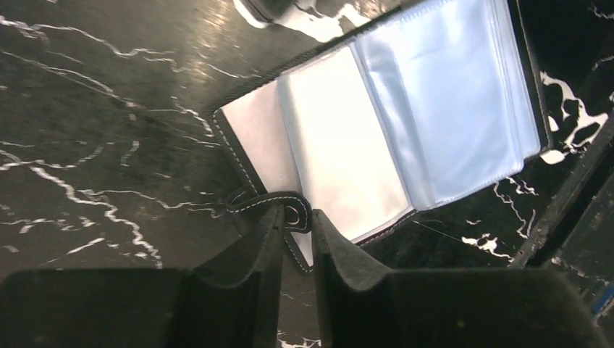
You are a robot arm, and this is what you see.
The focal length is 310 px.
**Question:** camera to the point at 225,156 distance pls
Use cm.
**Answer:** 15.0 cm

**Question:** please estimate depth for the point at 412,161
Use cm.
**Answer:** 15.1 cm

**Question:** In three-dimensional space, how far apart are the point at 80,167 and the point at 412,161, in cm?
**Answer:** 15.4 cm

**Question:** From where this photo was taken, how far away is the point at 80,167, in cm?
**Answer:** 14.0 cm

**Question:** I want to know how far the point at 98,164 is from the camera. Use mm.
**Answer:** 142 mm

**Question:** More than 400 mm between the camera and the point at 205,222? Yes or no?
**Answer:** no

